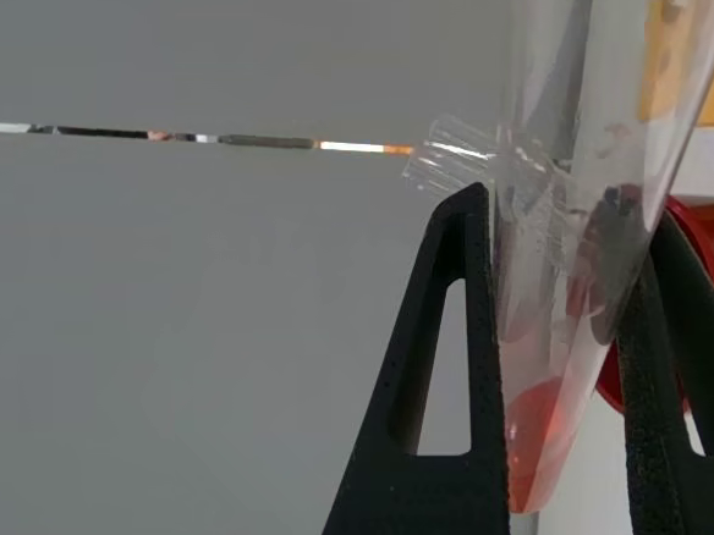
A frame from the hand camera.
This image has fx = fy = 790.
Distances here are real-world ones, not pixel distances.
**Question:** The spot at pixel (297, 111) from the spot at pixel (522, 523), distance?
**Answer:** 0.293m

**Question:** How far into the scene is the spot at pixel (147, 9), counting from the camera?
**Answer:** 0.389m

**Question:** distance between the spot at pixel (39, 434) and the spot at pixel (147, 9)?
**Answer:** 0.211m

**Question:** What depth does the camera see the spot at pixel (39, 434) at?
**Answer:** 0.410m

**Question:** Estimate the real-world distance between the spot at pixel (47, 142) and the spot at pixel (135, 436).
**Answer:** 0.151m

